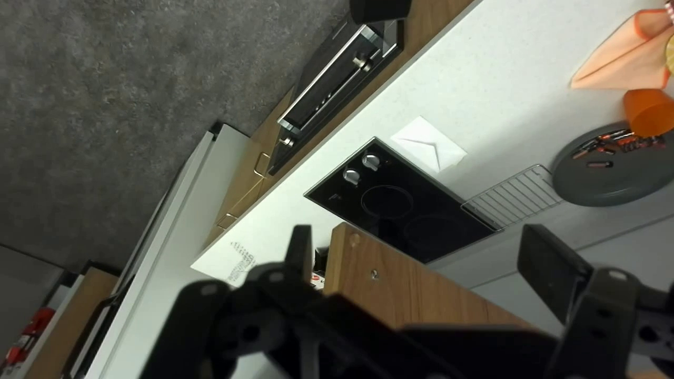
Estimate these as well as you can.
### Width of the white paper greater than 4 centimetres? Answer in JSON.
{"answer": true}

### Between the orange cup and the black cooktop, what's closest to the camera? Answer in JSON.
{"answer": "orange cup"}

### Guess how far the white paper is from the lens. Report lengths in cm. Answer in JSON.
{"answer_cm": 88}

